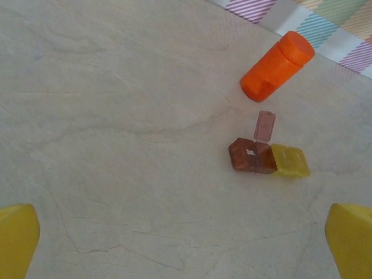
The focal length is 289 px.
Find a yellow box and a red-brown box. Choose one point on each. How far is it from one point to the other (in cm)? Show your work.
Yellow box: pixel (291, 161), depth ≈ 37.8 cm
Red-brown box: pixel (246, 156), depth ≈ 34.8 cm
Offset in the image plane ≈ 6.7 cm
Depth offset = 37.8 - 34.8 = 3.0 cm
Total distance = sqrt(offset in the image plane^2 + depth offset^2) = sqrt(6.7^2 + 3.0^2) = 7.3 cm
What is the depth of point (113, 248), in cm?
24.1
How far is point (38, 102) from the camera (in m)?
0.28
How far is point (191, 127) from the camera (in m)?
0.36
